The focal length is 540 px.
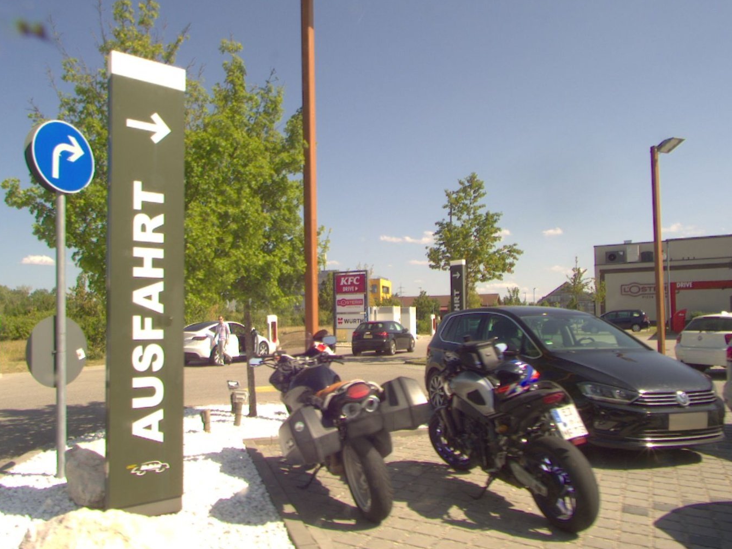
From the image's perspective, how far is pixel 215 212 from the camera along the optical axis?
18.9 feet

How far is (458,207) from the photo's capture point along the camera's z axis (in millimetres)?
19320

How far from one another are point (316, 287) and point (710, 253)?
224ft

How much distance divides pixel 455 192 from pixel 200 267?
54.2 feet

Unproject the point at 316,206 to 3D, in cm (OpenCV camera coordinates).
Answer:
(-68, -87, 720)

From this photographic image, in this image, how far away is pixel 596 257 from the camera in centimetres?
6813

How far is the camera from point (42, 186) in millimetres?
5406

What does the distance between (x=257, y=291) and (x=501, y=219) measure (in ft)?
44.2

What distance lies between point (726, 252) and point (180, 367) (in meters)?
71.5

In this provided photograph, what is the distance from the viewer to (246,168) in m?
5.91

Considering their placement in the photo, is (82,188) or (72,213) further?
(72,213)

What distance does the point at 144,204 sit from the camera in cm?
355

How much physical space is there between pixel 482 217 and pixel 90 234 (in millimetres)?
14836

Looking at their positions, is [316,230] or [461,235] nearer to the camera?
[316,230]

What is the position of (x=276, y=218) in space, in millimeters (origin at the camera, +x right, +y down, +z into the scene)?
(-1165, -697, 6891)

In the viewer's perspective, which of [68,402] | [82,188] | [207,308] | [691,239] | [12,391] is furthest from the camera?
[691,239]

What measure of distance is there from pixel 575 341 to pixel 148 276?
6.26 metres

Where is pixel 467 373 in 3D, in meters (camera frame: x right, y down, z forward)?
(0.83, 0.79, 4.48)

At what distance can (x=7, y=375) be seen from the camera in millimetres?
15150

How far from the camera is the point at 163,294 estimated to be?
3.60m

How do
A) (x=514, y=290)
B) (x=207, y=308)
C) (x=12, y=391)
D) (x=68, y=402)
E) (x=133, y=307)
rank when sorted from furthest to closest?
(x=514, y=290) → (x=12, y=391) → (x=68, y=402) → (x=207, y=308) → (x=133, y=307)

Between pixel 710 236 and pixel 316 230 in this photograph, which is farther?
pixel 710 236

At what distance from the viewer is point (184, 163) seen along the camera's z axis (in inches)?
148
